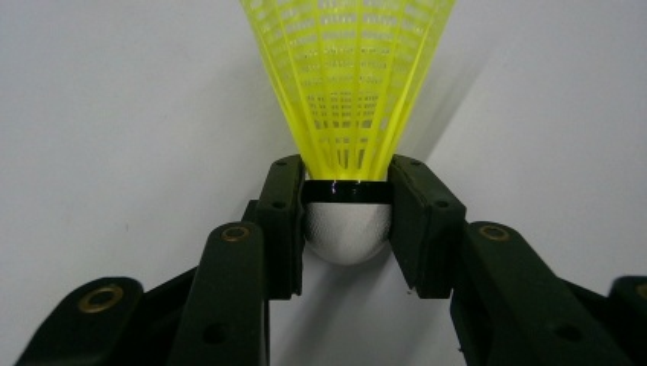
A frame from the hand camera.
the spot at pixel [366, 19] to the yellow skirt at pixel [347, 84] straight line (inches): 0.6
sensor-to-yellow skirt at pixel [347, 84] distance (inches): 2.9
d(the spot at pixel [290, 206], the spot at pixel [467, 16]) (inches): 4.7
closer to camera (the spot at pixel [550, 70] vs the spot at pixel [290, 206]): spot at pixel [290, 206]
camera depth of the spot at pixel [646, 118] (inches): 4.7
